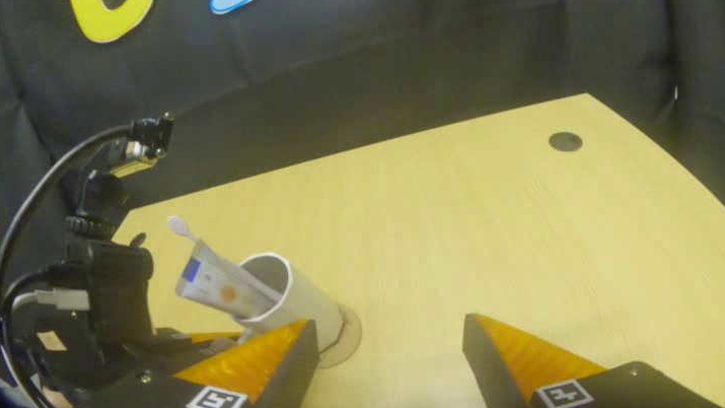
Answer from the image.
Depth estimate for the round cork coaster at (344,337), please. Use inches.
12 inches.
Depth estimate for pixel (458,177), please. Use inches.
18 inches.
Depth estimate for pixel (434,12), please. Use inches.
18 inches.
Depth estimate for pixel (450,396), please. Use inches.
9 inches.
Depth estimate for pixel (569,324), please. Use inches.
10 inches.
Depth estimate for pixel (483,182), please. Use inches.
17 inches.
